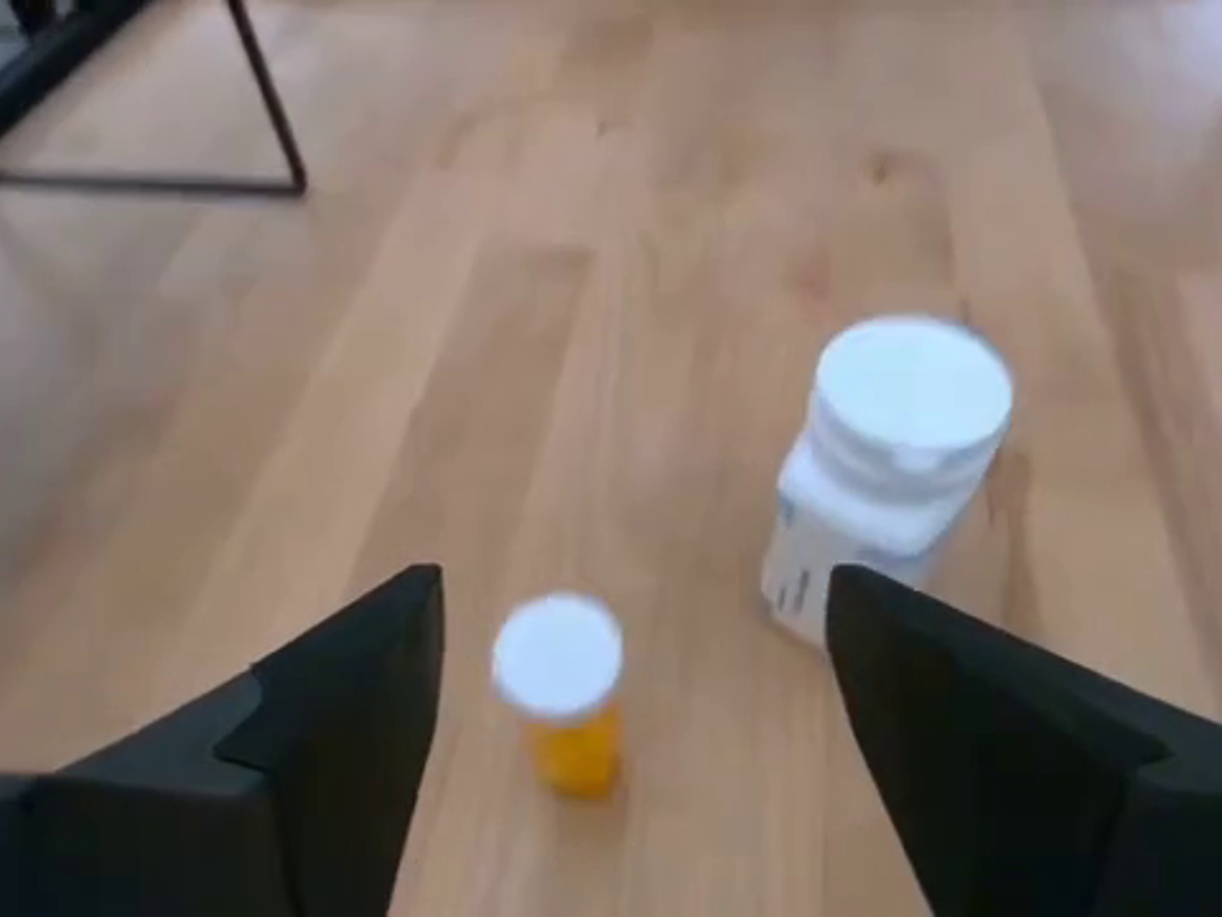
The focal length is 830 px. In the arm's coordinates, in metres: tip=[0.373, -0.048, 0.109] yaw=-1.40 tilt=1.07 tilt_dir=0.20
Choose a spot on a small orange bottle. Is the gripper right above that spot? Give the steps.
Small orange bottle: pixel (561, 689)
Where the gripper would land: (625, 865)
Offset right in the picture: about -0.012 m
Offset up in the picture: about 0.018 m
Picture right, in the arm's axes = (cos(yaw), sin(yaw)) = (cos(-1.40), sin(-1.40)) = (0.170, -0.985)
Picture up, in the arm's axes = (-sin(yaw), cos(yaw)) = (0.985, 0.170)
Move = offset right * picture right + offset up * picture up = -0.012 * (0.170, -0.985) + 0.018 * (0.985, 0.170) = (0.016, 0.015) m
Goal = tip + move = (0.373, -0.048) + (0.016, 0.015) = (0.389, -0.033) m
Length of the move = sqrt(0.016^2 + 0.015^2) = 0.022 m
Lined up (within 0.02 m)? 0.022 >= 0.02, so no
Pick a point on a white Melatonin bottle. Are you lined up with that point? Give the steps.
White Melatonin bottle: pixel (884, 477)
Where the gripper would land: (625, 865)
Offset right in the picture: about 0.056 m
Offset up in the picture: about 0.054 m
Picture right, in the arm's axes = (cos(yaw), sin(yaw)) = (cos(-1.40), sin(-1.40)) = (0.170, -0.985)
Picture up, in the arm's axes = (-sin(yaw), cos(yaw)) = (0.985, 0.170)
Move = offset right * picture right + offset up * picture up = 0.056 * (0.170, -0.985) + 0.054 * (0.985, 0.170) = (0.063, -0.046) m
Goal = tip + move = (0.373, -0.048) + (0.063, -0.046) = (0.436, -0.094) m
Length of the move = sqrt(0.063^2 + (-0.046)^2) = 0.078 m
Lined up (within 0.02 m)? 0.078 >= 0.02, so no
